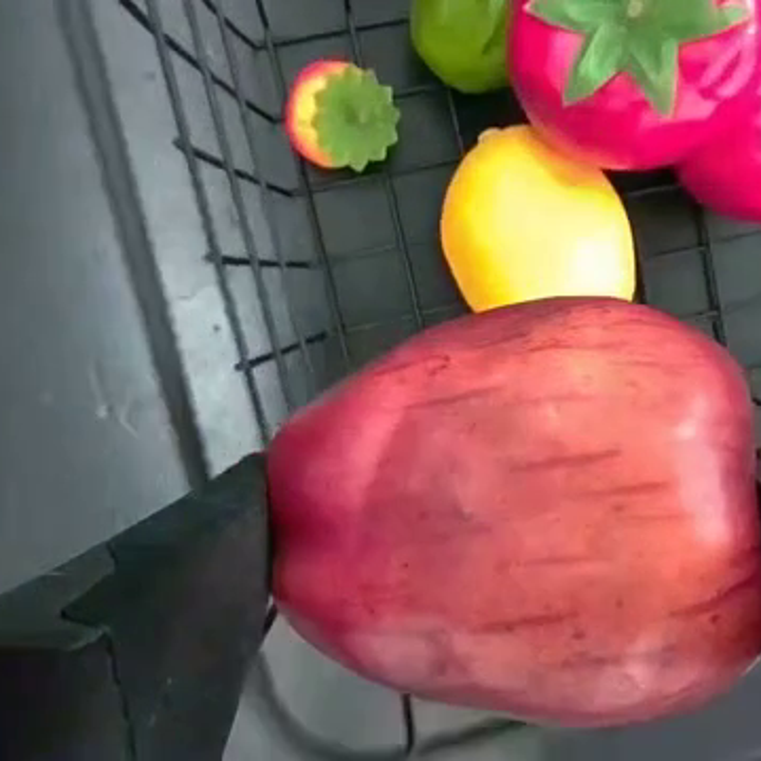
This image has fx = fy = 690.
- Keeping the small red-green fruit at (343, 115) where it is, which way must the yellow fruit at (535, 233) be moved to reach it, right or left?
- Left.
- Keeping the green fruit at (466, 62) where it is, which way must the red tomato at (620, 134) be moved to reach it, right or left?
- Left.
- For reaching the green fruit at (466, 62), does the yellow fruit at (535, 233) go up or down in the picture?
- Up.
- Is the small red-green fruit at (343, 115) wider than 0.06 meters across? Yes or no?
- No.
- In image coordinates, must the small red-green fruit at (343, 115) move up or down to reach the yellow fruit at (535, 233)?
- Down.
